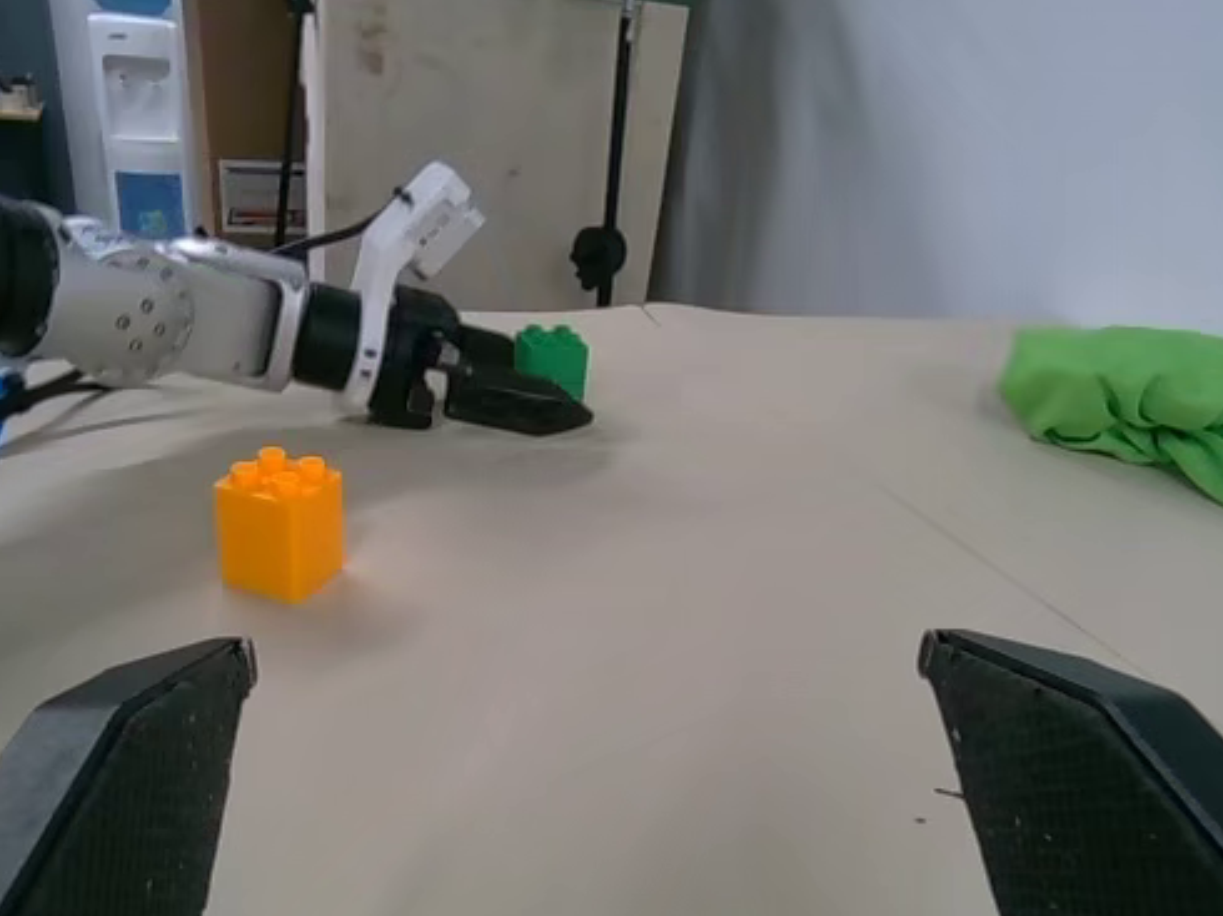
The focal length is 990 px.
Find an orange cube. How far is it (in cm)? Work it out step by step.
Pixel: (280, 520)
Opposite edges: (280, 448), (280, 602)
Size in the image = 602 - 448 = 154 px
Real size ≈ 5.3 cm
Depth = focal length × real size / size in the image = 990 × 5.3 / 154 = 34.1 cm
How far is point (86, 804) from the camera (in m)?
0.067
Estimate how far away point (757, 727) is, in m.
0.300
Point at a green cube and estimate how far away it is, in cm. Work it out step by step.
Pixel: (555, 363)
Opposite edges: (517, 363), (587, 363)
Size in the image = 587 - 517 = 70 px
Real size ≈ 3.9 cm
Depth = focal length × real size / size in the image = 990 × 3.9 / 70 = 55.2 cm
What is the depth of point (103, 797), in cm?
6.9
